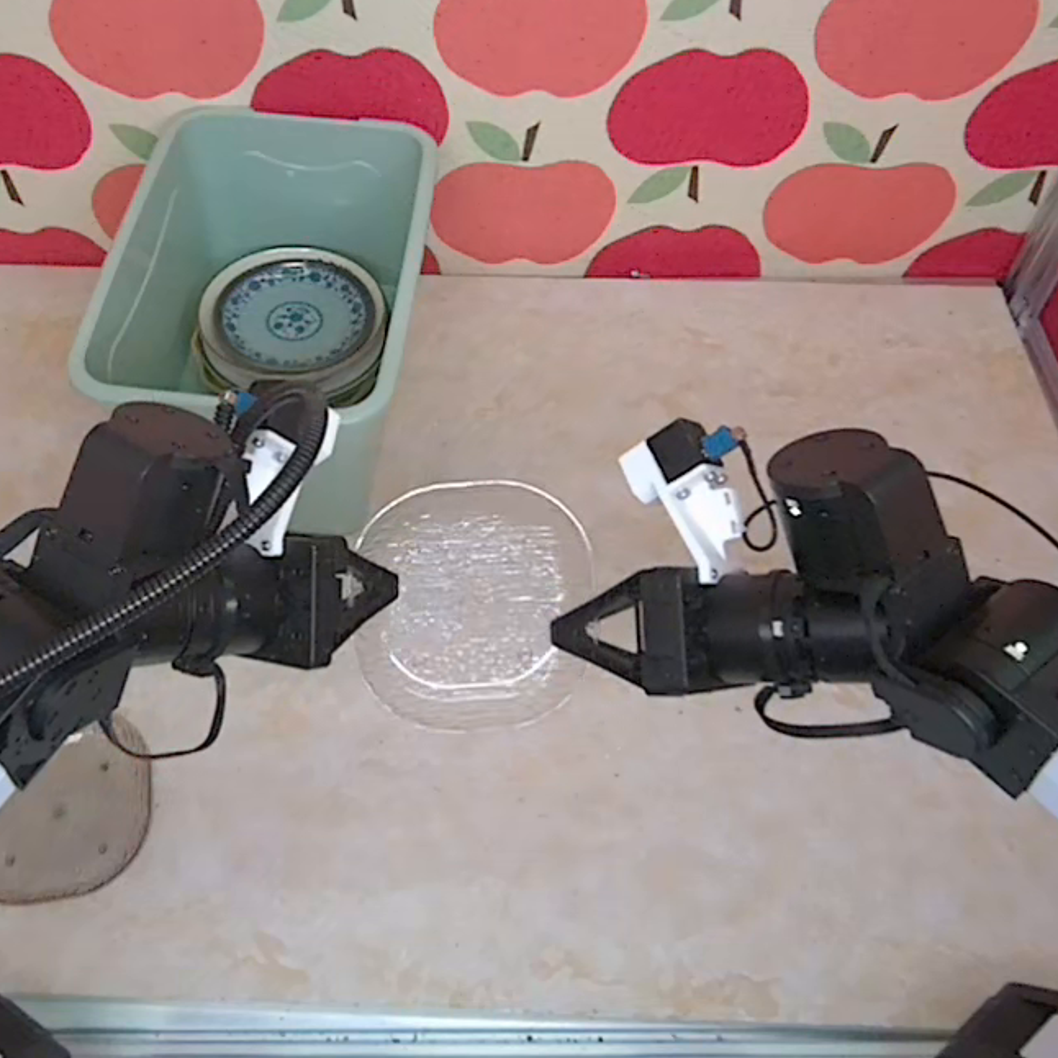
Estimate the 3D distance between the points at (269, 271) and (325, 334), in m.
0.097
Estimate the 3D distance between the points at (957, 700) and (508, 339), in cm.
72.1
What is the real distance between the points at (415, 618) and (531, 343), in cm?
53.7
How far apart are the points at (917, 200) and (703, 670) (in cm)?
75.7
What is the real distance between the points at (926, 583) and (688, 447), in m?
0.148
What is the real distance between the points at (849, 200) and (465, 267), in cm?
38.9
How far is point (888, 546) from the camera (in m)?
0.537
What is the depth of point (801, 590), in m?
0.605
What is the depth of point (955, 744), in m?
0.519
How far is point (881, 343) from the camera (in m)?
1.180
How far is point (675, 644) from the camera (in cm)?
61.1
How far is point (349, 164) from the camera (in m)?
1.134
